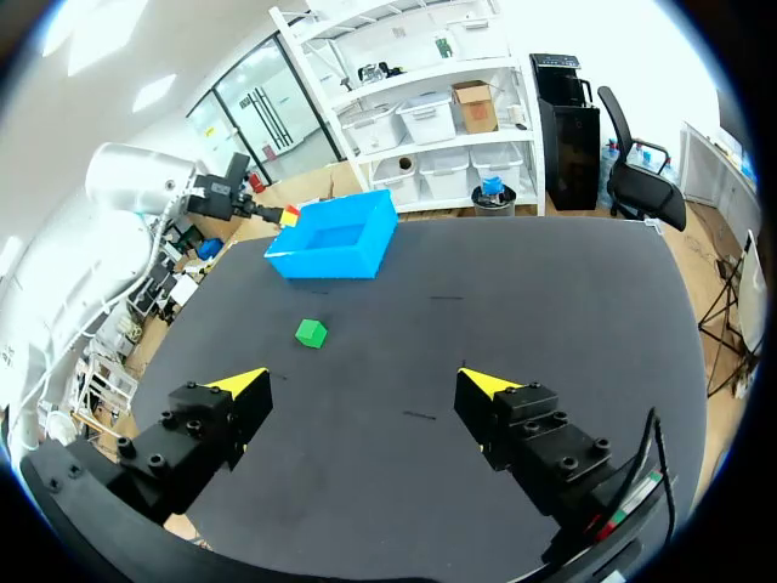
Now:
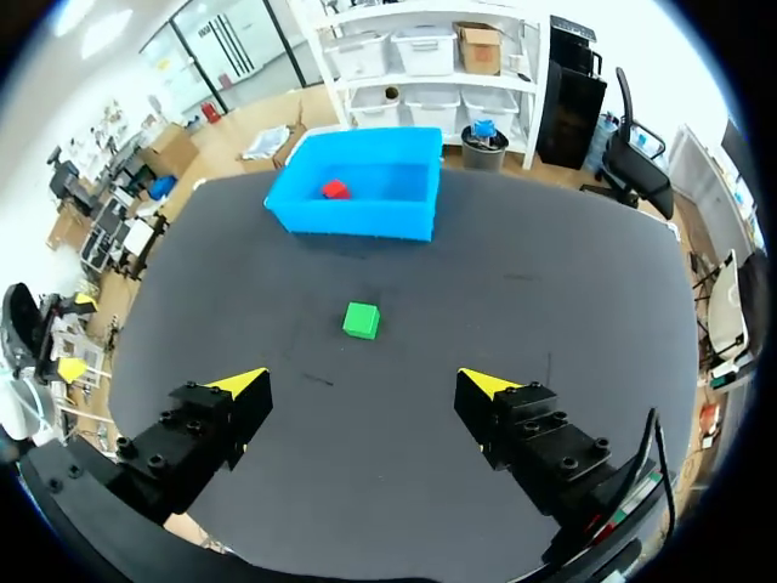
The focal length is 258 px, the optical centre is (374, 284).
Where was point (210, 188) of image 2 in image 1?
[239, 247]
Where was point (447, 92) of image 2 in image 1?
[458, 156]
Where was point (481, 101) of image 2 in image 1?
[489, 159]
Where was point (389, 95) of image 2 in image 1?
[403, 165]
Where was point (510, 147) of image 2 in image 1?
[520, 200]
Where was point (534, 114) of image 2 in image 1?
[537, 161]
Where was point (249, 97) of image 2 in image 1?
[291, 170]
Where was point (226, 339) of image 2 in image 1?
[230, 349]
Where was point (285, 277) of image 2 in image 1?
[276, 308]
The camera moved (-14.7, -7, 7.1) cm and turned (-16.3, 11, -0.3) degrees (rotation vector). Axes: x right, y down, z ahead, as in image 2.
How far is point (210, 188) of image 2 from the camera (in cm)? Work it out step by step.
Match in image 1: (239, 247)
Lens distortion: too large to triangulate
Estimated depth ≈ 50.0 cm
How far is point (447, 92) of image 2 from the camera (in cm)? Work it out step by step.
Match in image 1: (458, 156)
Lens distortion: too large to triangulate
Estimated depth ≈ 111.3 cm
